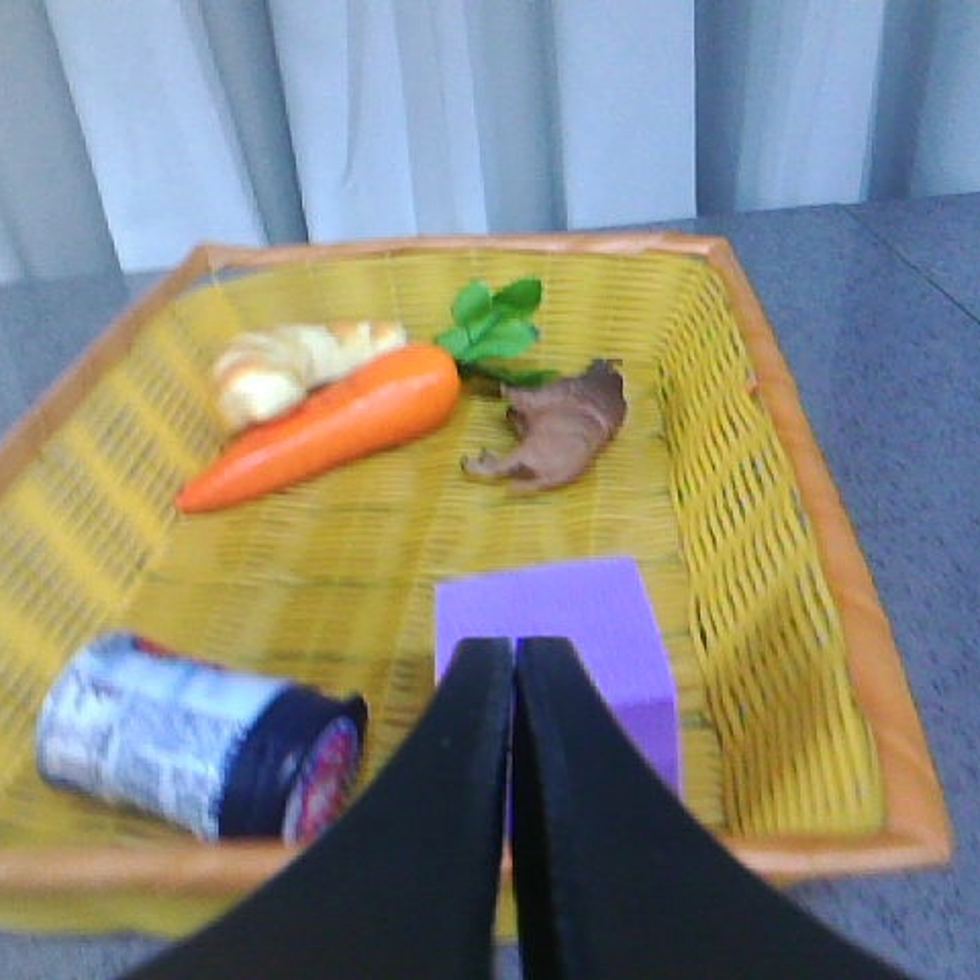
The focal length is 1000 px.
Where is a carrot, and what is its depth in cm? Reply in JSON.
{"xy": [403, 393], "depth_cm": 45.8}
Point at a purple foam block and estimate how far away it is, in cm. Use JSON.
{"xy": [589, 601], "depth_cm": 28.6}
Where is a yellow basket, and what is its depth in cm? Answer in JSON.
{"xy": [58, 546], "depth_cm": 36.5}
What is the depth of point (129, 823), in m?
0.293
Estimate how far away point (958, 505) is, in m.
0.428
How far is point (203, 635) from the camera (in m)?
0.371
